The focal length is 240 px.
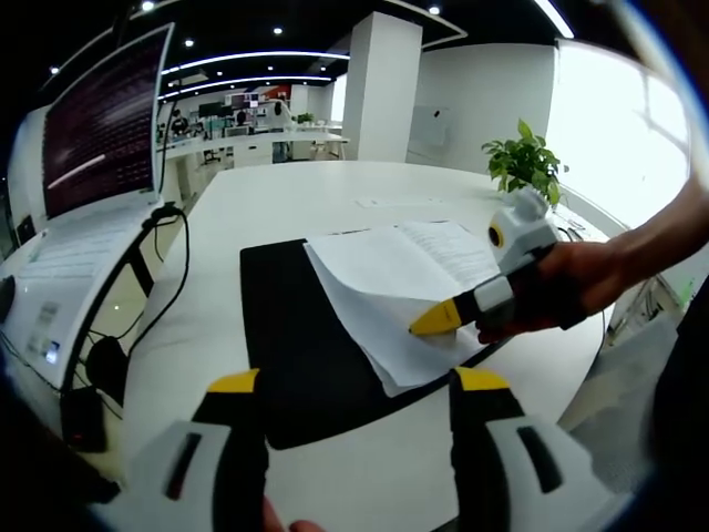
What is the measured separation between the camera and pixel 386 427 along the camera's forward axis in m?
0.17

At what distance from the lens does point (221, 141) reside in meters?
2.18

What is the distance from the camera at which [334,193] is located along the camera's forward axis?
63.6 centimetres

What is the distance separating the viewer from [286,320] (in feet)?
0.85

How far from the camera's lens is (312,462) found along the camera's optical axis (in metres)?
0.14

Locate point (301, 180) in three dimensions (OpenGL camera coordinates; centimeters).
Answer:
(-18.7, 28.9, -73.6)

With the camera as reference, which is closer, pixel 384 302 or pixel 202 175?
pixel 384 302

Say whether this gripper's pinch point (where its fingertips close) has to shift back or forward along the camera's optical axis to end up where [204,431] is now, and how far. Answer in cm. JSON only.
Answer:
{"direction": "back", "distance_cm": 7.2}

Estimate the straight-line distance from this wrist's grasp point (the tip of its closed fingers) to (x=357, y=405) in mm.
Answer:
100

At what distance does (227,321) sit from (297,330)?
3.54 inches

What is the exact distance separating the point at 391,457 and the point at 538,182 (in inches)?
36.82

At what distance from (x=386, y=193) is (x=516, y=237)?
21.11 inches

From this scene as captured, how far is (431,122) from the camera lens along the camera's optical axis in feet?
9.49

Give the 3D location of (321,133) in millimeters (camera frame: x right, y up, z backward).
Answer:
(-466, 1742, -2703)

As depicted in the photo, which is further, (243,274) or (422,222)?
(422,222)

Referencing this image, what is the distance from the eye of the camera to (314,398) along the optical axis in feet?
0.62

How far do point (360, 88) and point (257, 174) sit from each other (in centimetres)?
239.1

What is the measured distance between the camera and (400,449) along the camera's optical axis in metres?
0.15

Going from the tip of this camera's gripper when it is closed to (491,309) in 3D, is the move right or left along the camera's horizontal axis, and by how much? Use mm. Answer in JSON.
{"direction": "right", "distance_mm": 112}

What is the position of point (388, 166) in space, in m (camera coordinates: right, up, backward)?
(0.148, 0.472, -1.038)

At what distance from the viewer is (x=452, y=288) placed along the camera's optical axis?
32.4 centimetres

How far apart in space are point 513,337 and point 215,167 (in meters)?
5.30

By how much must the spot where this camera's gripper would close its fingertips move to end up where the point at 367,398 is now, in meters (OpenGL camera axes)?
(0.006, -0.066, -0.079)

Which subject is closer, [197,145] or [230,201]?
[230,201]

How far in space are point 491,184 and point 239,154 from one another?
84.31 inches

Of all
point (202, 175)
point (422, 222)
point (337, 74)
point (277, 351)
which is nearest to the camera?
point (277, 351)

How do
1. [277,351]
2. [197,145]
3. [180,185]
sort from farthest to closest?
[180,185] > [197,145] > [277,351]
